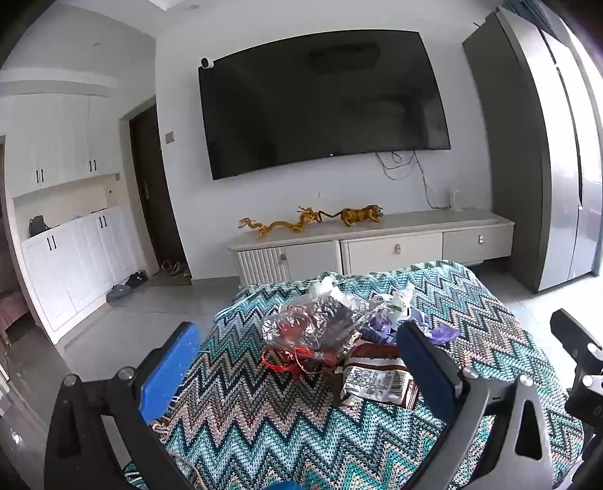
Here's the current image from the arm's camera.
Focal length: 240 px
camera proximity the surface at (415,270) vs the surface at (388,113): the surface at (415,270)
the surface at (393,200) camera distance: 1399 mm
viewer distance to the surface at (470,98): 1079 mm
the surface at (452,100) camera depth: 1114 mm
farther of the surface at (257,401) and the surface at (304,262): the surface at (304,262)
the surface at (452,100) ↔ the surface at (304,262) distance: 1482 mm
